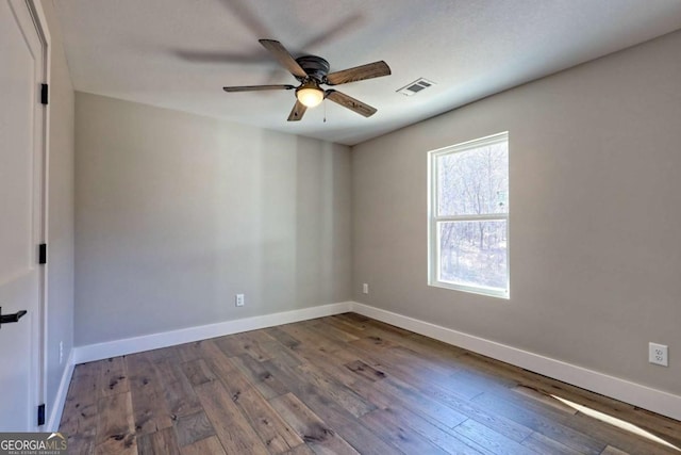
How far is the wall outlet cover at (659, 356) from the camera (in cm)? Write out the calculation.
Endpoints: (658, 343), (658, 365)
True size ≈ 14.1 cm
Size in the image = 365 − 343 = 22 px
Focal length ≈ 310 px
Depth = focal length × true size / size in the image = 310 × 14.1 / 22 = 198.7 cm
